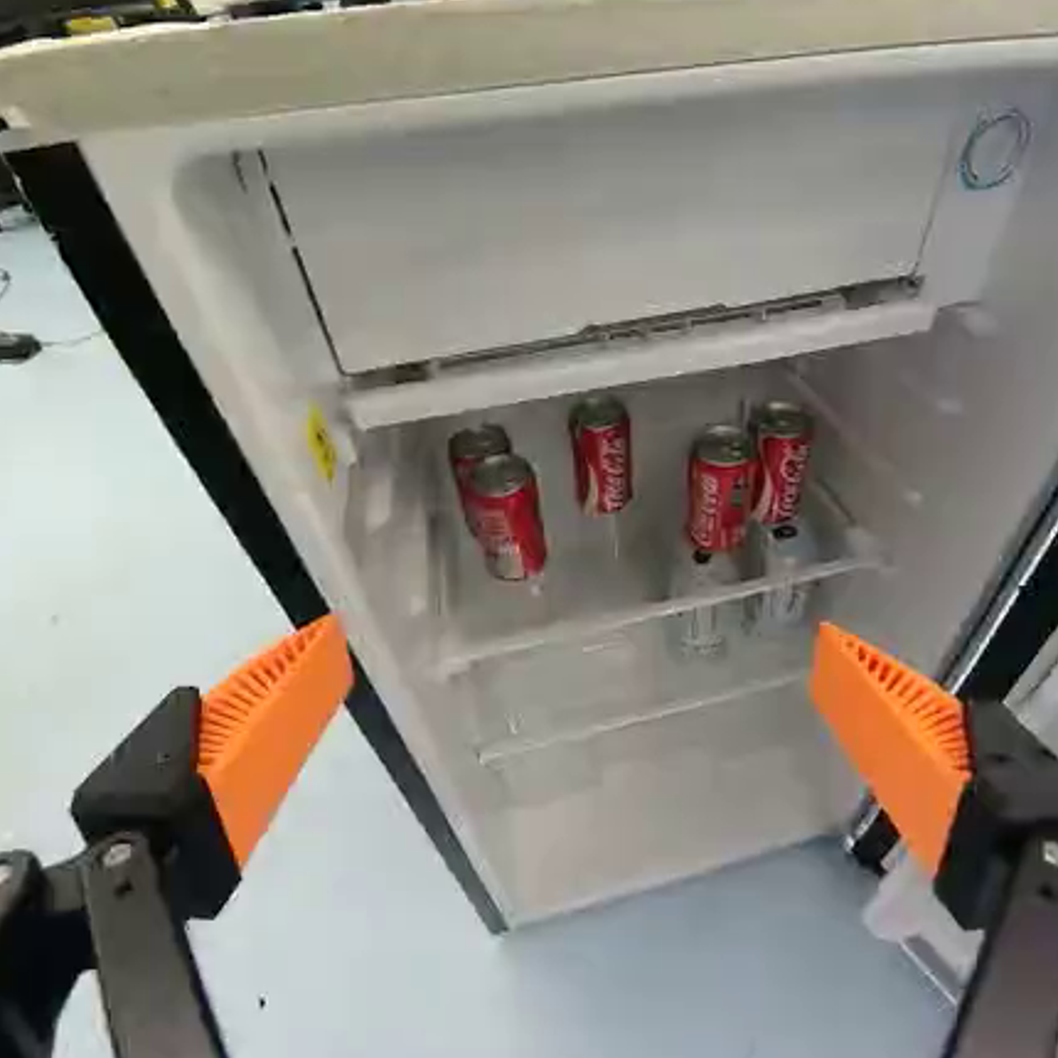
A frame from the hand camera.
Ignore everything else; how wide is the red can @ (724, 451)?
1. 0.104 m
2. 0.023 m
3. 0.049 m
3
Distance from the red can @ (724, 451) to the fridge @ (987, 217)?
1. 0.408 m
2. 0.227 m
2
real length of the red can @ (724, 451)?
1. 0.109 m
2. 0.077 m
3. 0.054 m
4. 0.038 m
1
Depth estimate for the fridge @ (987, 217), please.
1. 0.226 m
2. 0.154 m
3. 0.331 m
3
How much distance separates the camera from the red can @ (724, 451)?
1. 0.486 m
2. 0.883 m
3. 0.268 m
1
